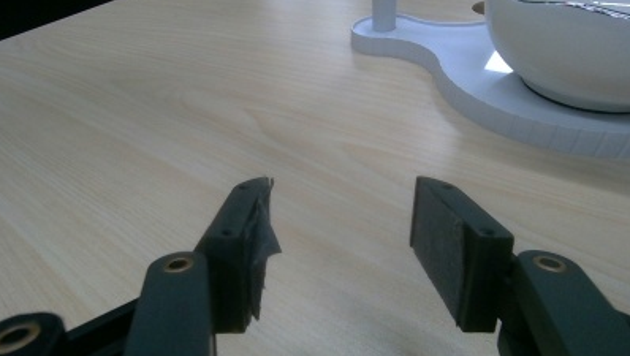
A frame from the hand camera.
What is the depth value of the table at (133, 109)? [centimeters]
28.2 cm
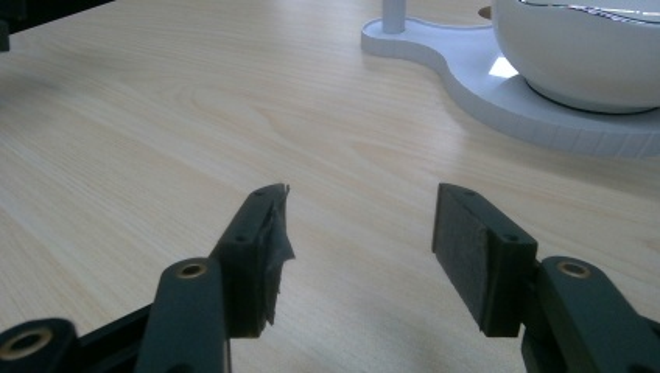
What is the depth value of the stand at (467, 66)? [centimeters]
24.0 cm
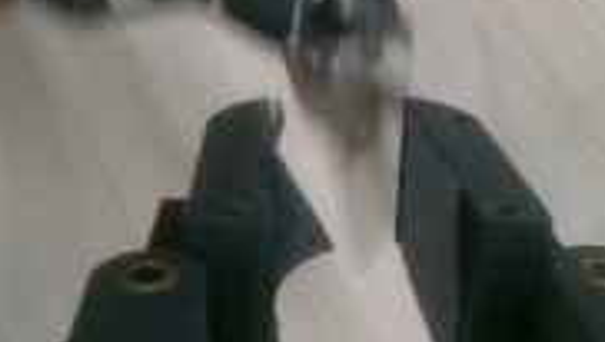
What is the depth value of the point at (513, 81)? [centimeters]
27.5 cm
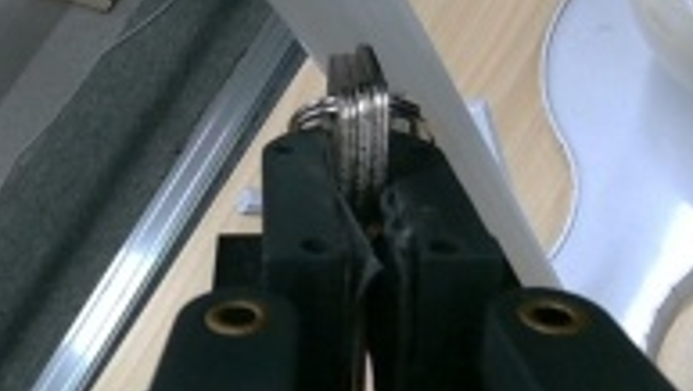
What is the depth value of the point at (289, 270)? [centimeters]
8.1 cm
